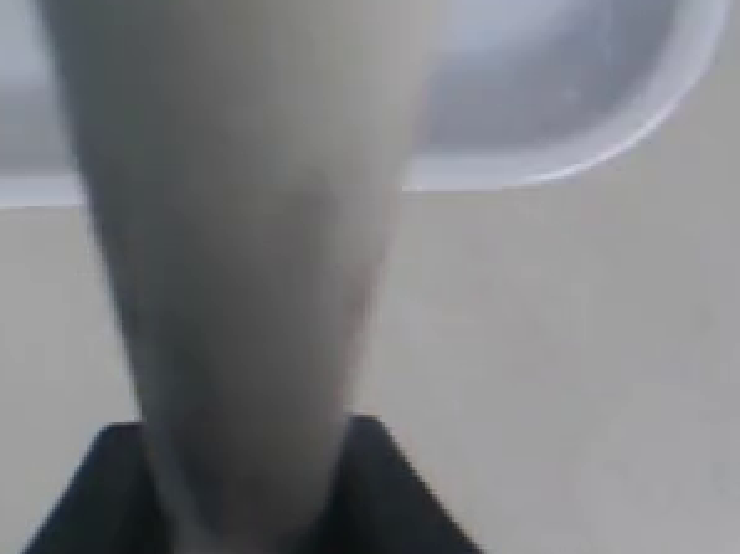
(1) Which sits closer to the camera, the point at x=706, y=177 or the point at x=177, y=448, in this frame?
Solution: the point at x=177, y=448
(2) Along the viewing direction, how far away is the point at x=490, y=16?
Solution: 19.1 centimeters
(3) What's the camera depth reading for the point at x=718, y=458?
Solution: 21.7 centimeters
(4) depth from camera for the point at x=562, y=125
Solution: 19.8 centimeters
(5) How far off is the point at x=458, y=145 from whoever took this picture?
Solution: 19.9 centimeters
